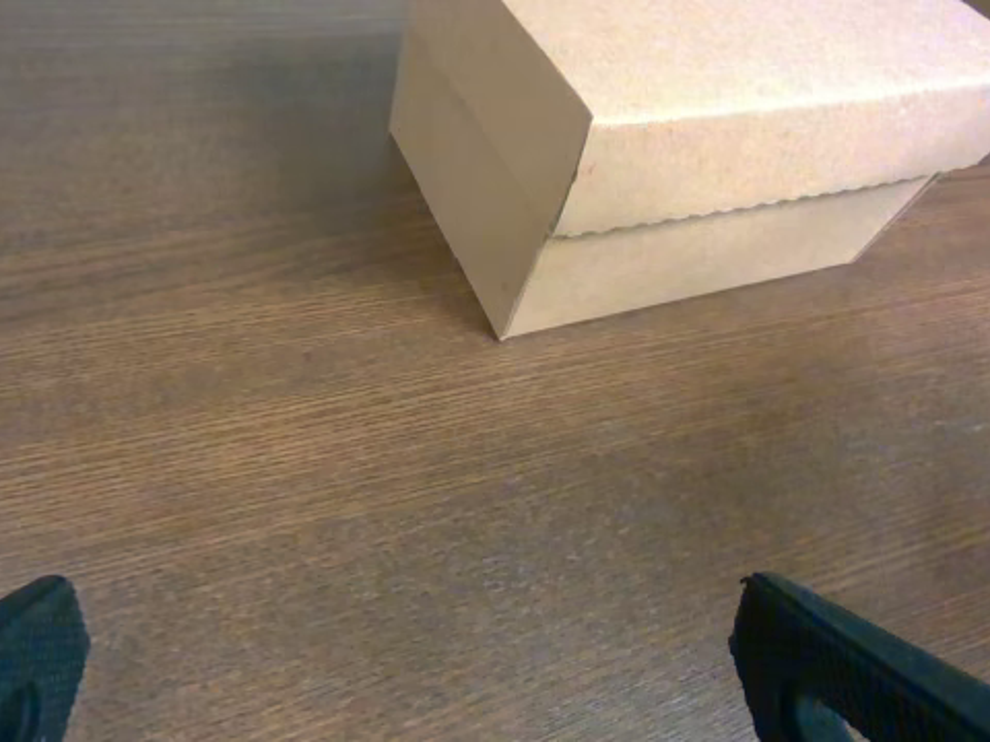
To line up with the box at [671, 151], the gripper must shift right.
The gripper's remaining advance to be level with the box is 13.1 centimeters.
